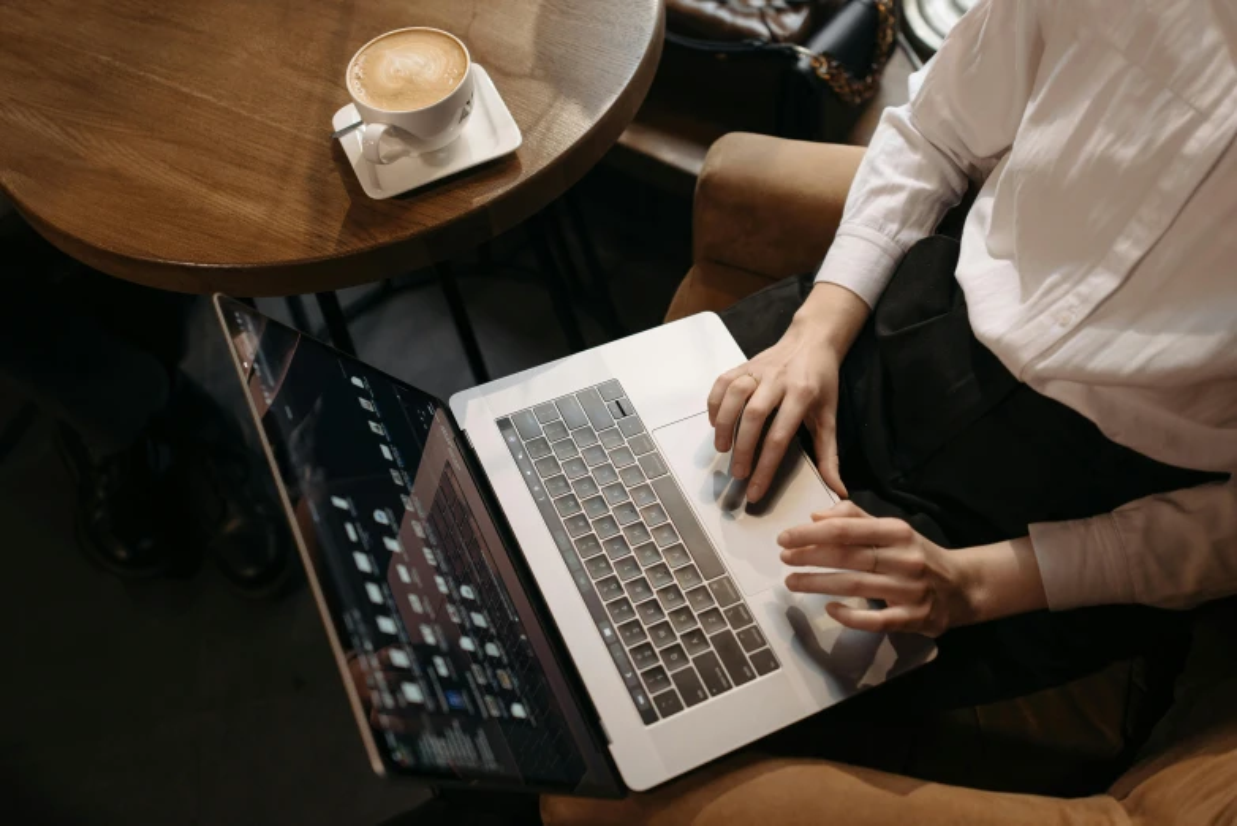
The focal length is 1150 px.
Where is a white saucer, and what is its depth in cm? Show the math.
Location: (440, 162)
Edges: (355, 171), (514, 122)
Apparent size = √((514 − 355)² + (171 − 122)²) = 166 px
True size ≈ 13.5 cm
Distance from the camera = focal length × true size ÷ apparent size = 1150 × 13.5 ÷ 166 = 93.5 cm
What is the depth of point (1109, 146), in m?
0.792
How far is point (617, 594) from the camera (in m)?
0.874
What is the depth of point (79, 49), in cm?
102.9
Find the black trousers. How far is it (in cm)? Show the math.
Location: (973, 478)
Edges: (807, 279), (1134, 735)
Apparent size = √((1134 − 807)² + (735 − 279)²) = 561 px
True size ≈ 44.4 cm
Distance from the camera = focal length × true size ÷ apparent size = 1150 × 44.4 ÷ 561 = 91.0 cm
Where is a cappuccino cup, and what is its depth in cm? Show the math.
Location: (410, 92)
Edges: (370, 162), (445, 32)
Apparent size = √((445 − 370)² + (162 − 32)²) = 150 px
True size ≈ 11.7 cm
Distance from the camera = focal length × true size ÷ apparent size = 1150 × 11.7 ÷ 150 = 89.7 cm
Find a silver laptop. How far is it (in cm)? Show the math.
Location: (551, 562)
Edges: (260, 429), (880, 682)
Apparent size = √((880 − 260)² + (682 − 429)²) = 670 px
True size ≈ 49.5 cm
Distance from the camera = focal length × true size ÷ apparent size = 1150 × 49.5 ÷ 670 = 85.0 cm
